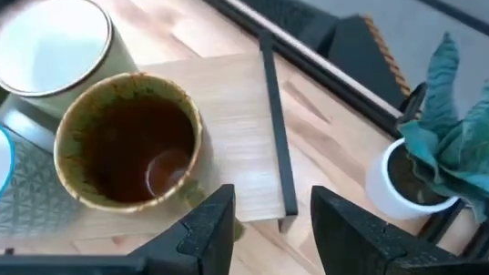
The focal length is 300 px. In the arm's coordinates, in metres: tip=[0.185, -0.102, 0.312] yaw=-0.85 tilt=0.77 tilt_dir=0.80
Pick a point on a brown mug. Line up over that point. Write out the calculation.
Brown mug: pixel (128, 155)
Spot straight below the gripper: (271, 254)
Error right in the picture ≈ -0.125 m
Error up in the picture ≈ 0.073 m
Picture right, in the arm's axes = (cos(yaw), sin(yaw)) = (cos(-0.85), sin(-0.85)) = (0.660, -0.751)
Picture up, in the arm's axes = (-sin(yaw), cos(yaw)) = (0.751, 0.660)
Move = error right * picture right + error up * picture up = -0.125 * (0.660, -0.751) + 0.073 * (0.751, 0.660) = (-0.028, 0.142) m
New position = tip + move = (0.185, -0.102) + (-0.028, 0.142) = (0.157, 0.040) m
Distance to move = sqrt((-0.028)^2 + 0.142^2) = 0.145 m
Lined up before the move (within 0.02 m)? 0.145 >= 0.02, so no
